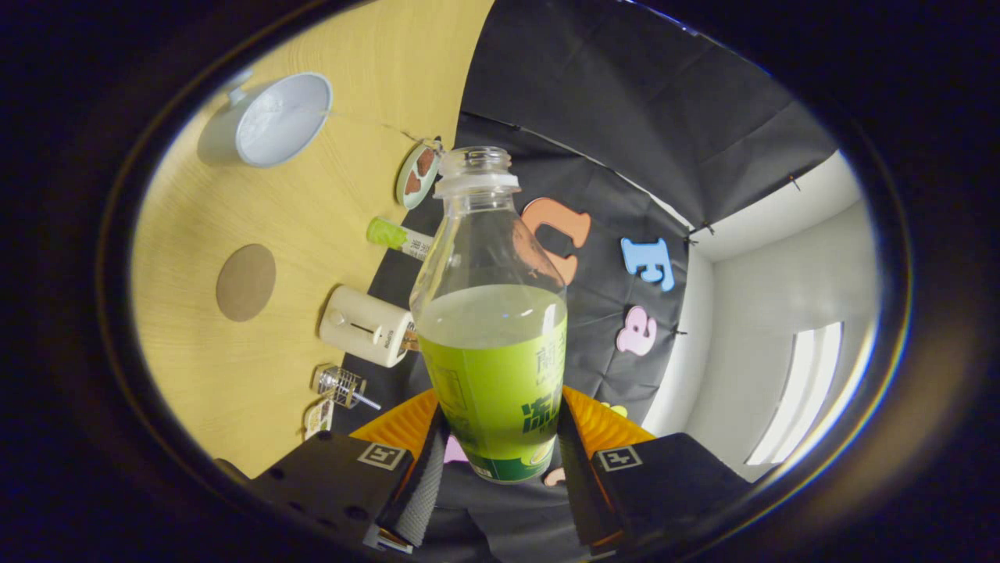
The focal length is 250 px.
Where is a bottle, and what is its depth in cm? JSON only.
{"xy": [487, 298], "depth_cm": 8.4}
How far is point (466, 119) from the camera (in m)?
0.80
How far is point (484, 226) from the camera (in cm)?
9.1
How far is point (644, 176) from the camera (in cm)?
96.8
